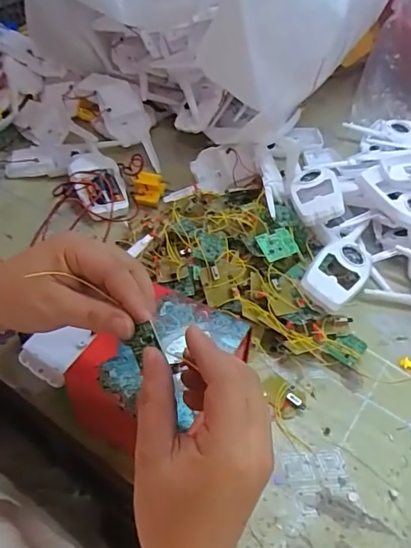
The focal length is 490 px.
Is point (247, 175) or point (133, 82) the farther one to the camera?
point (133, 82)

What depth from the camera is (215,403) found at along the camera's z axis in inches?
9.18

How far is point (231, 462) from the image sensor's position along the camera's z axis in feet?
0.74

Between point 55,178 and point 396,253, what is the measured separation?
1.498 feet

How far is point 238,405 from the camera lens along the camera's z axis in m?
0.23

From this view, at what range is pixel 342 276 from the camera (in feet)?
1.87

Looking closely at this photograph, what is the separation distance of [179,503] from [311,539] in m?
0.20

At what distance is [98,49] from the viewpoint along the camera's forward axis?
80.0 centimetres

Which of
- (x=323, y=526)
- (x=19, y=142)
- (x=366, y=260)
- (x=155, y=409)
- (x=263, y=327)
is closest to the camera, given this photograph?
(x=155, y=409)

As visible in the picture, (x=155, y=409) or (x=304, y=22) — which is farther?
(x=304, y=22)

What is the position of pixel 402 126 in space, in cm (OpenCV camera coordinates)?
(30.1, -22.5, 75.9)

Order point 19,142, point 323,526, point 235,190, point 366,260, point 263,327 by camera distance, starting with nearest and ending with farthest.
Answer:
point 323,526, point 263,327, point 366,260, point 235,190, point 19,142

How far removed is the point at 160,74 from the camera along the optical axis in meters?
0.75

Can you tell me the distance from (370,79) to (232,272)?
18.42 inches

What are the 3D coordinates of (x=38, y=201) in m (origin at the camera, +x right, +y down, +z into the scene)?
(-0.229, -0.100, 0.674)

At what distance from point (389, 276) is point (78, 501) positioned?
17.63 inches

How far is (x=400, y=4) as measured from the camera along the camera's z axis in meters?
0.74

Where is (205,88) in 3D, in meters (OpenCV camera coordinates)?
(0.000, -0.264, 0.708)

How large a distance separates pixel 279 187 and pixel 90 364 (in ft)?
1.16

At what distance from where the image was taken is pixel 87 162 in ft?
2.17

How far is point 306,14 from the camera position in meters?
0.57

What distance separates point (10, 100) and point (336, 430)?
26.32 inches

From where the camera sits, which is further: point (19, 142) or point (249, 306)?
point (19, 142)
